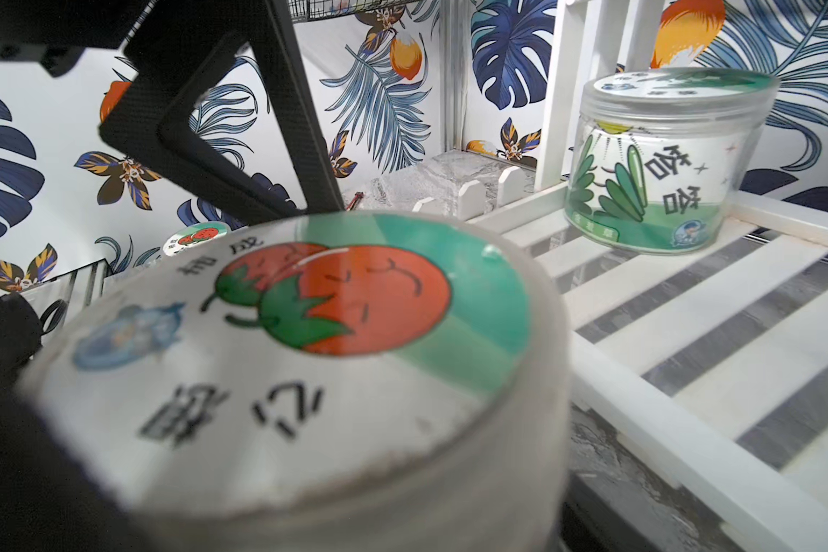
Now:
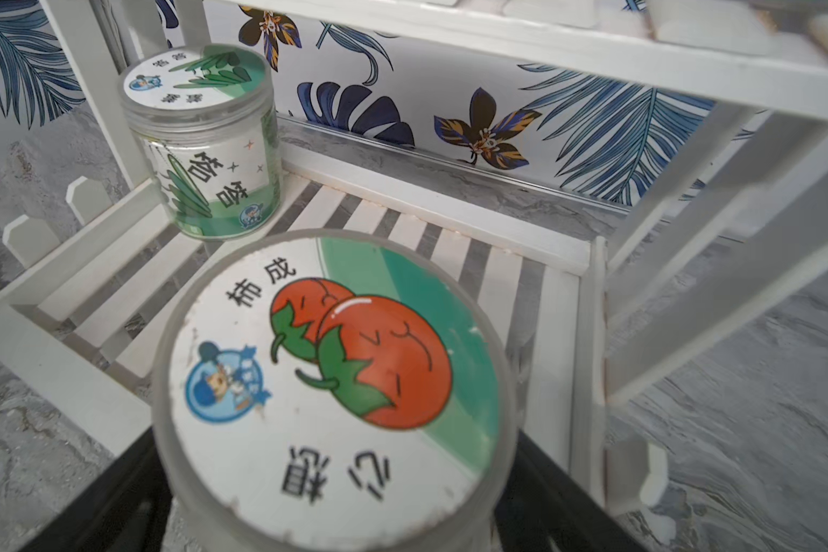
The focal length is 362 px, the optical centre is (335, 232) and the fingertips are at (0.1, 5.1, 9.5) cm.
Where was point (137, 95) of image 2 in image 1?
[612, 92]
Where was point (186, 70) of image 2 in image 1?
[658, 80]
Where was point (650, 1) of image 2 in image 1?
out of view
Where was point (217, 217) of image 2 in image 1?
[648, 223]
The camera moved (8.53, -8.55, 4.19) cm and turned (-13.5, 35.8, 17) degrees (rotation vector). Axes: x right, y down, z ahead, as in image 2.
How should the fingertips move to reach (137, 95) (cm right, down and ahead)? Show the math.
In image 1: (612, 92)
Lens distortion: small
With the camera's turn undone = (612, 92) rotated by (13.5, -35.8, -17) degrees = (304, -19)
Disparity in x = 304 - 137 = 167 px
Pixels from centre = 304 - 335 = -31 px
Depth = (focal length * move right - pixels from centre * move ahead) / disparity = (362 * 8.53 - (-31) * 4.19) / 167 = (3087.86 - (-129.89)) / 167 = 3217.75 / 167 = 19.3 cm
Right of the camera: about -10.5 cm
Down from the camera: about -6.8 cm
Offset = (right, down, depth) - fingertips = (-10.5, -6.8, 19.3) - (0.1, 5.1, 9.5) = (-10.6, -11.9, 9.8) cm
Would closing now pinch that exact spot? no
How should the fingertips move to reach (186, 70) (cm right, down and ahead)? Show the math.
In image 1: (658, 80)
Lens distortion: small
With the camera's turn undone = (658, 80) rotated by (13.5, -35.8, -17) degrees = (335, -29)
Disparity in x = 335 - 186 = 149 px
Pixels from centre = 335 - 335 = 0 px
Depth = (focal length * move right - pixels from centre * move ahead) / disparity = (362 * 8.53 - 0 * 4.19) / 149 = (3087.86 - 0) / 149 = 3087.86 / 149 = 20.7 cm
Right of the camera: about -8.5 cm
Down from the camera: about -8.6 cm
Offset = (right, down, depth) - fingertips = (-8.5, -8.6, 20.7) - (0.1, 5.1, 9.5) = (-8.6, -13.7, 11.2) cm
Would closing now pinch that exact spot? no
